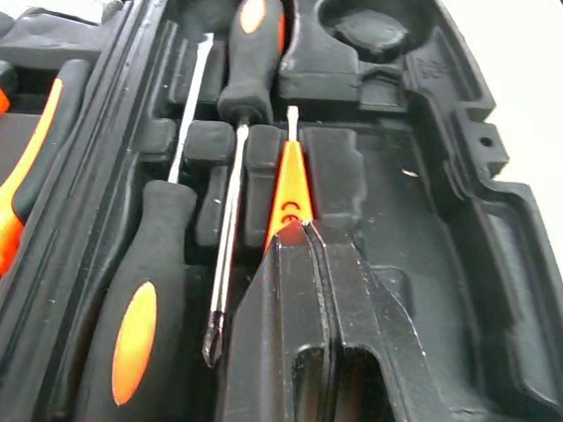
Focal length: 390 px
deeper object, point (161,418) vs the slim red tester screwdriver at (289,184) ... The slim red tester screwdriver at (289,184)
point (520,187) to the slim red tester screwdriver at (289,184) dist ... 76 millimeters
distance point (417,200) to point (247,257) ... 69 millimeters
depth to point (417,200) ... 150 millimeters
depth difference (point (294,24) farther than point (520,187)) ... 54 millimeters
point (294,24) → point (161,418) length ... 168 millimeters
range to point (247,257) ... 126 millimeters
